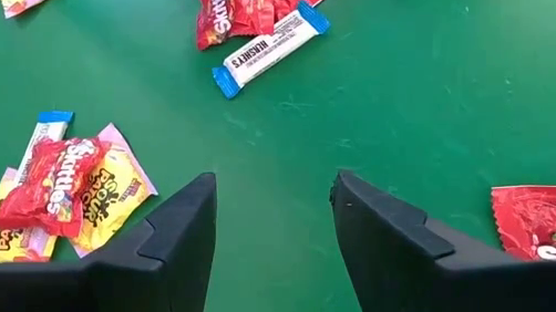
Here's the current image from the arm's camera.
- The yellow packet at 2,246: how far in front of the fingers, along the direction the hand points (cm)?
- About 12.6 centimetres, forward only.
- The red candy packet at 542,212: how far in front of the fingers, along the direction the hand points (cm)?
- About 6.6 centimetres, forward only.
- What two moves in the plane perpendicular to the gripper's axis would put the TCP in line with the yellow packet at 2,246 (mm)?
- The sideways and vertical offset from the gripper's axis to the yellow packet at 2,246 is 195 millimetres to the left and 125 millimetres down.
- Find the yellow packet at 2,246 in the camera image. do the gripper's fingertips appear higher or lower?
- In the camera image, the gripper's fingertips appear higher than the yellow packet at 2,246.
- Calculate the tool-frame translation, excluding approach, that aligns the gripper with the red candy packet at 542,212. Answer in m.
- The gripper should go 0.147 metres to the right and 0.054 metres down.
